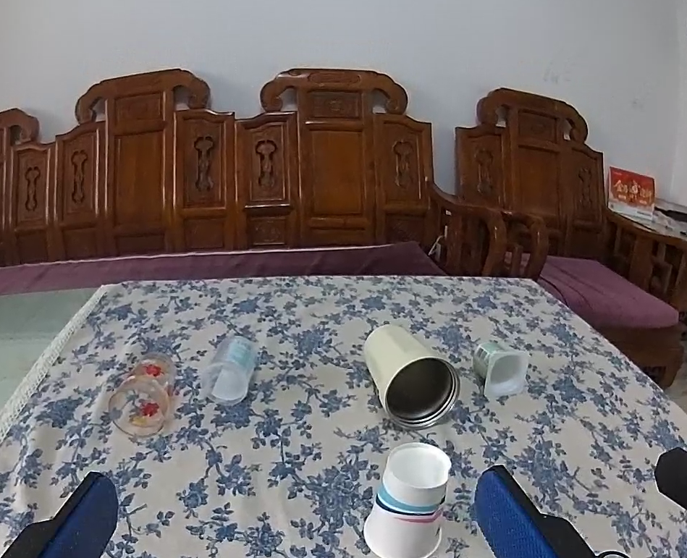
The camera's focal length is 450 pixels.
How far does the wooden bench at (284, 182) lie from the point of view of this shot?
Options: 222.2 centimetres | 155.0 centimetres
155.0 centimetres
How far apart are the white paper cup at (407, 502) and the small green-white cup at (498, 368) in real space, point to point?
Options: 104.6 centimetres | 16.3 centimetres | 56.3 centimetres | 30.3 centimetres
30.3 centimetres
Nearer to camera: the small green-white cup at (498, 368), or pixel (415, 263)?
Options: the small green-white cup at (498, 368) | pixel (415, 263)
the small green-white cup at (498, 368)
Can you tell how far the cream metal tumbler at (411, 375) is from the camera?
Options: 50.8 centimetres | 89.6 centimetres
50.8 centimetres
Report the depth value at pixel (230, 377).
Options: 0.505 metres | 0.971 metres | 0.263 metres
0.505 metres
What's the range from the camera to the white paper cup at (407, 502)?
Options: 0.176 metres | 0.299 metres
0.299 metres
